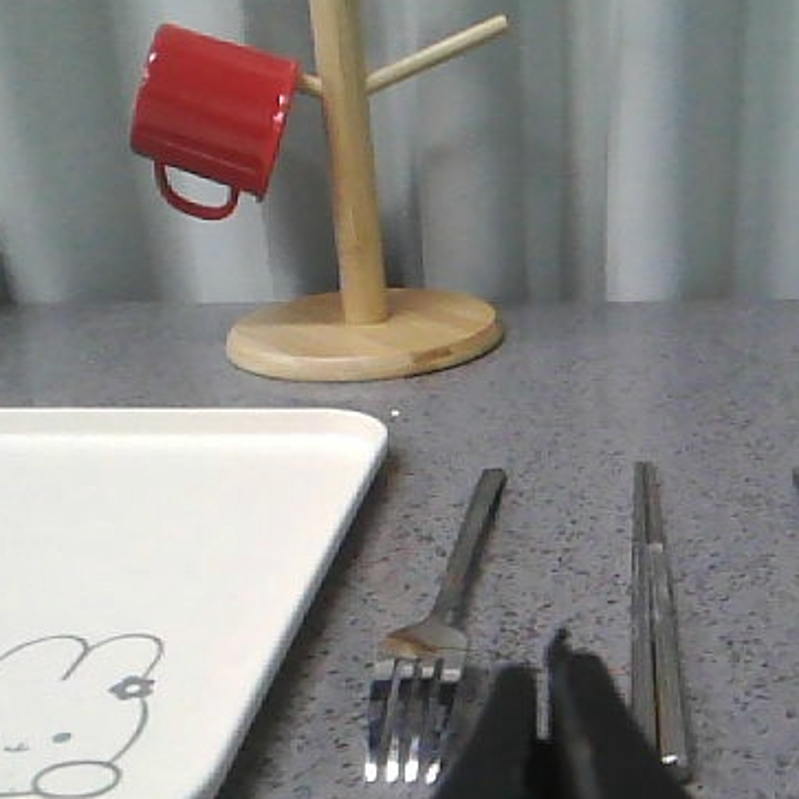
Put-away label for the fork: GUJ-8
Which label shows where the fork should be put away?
GUJ-8
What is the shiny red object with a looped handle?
a mug
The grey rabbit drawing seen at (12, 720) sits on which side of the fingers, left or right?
left
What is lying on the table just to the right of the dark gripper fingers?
a pair of metal chopsticks
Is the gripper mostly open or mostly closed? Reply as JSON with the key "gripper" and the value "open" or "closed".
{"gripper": "closed"}
